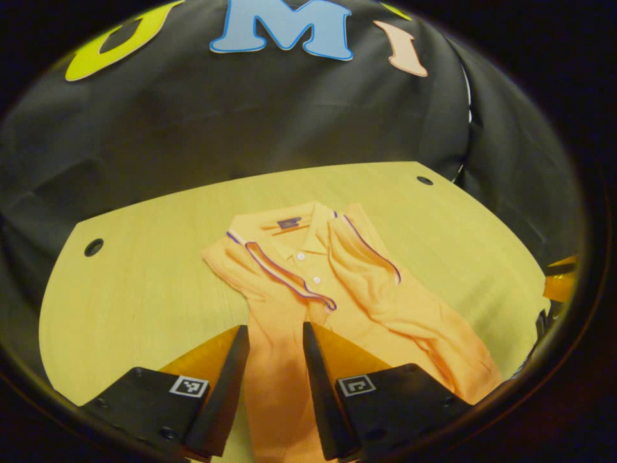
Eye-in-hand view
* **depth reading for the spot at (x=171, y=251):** 273 mm
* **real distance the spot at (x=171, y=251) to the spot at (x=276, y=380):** 264 mm
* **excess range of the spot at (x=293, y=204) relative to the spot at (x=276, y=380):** 255 mm
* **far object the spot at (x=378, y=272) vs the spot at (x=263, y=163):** the spot at (x=263, y=163)
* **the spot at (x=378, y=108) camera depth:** 474 mm
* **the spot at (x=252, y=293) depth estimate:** 231 mm
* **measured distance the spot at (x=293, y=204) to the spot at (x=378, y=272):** 229 mm
